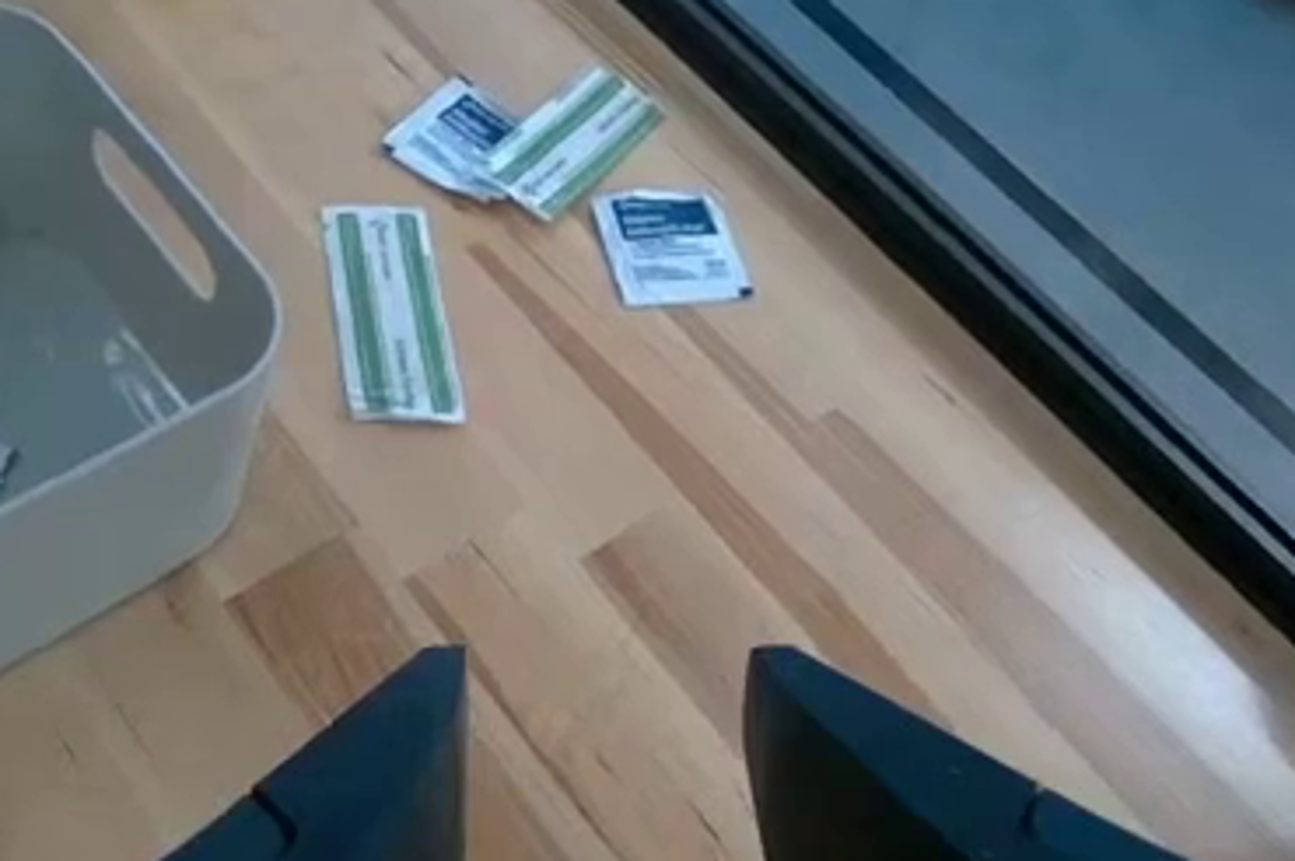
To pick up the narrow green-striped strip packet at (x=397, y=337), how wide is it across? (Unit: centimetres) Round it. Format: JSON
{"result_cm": 4}
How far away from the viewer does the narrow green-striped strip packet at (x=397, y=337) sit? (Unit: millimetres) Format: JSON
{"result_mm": 359}
